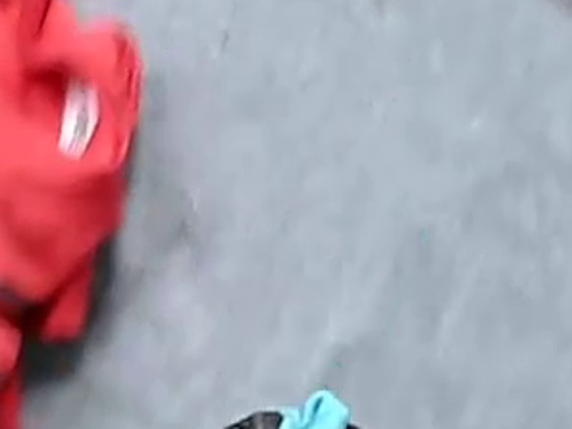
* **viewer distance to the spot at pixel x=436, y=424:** 27.2cm.
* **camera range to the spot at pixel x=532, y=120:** 34.5cm.
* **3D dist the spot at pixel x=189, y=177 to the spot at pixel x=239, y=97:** 4.0cm.
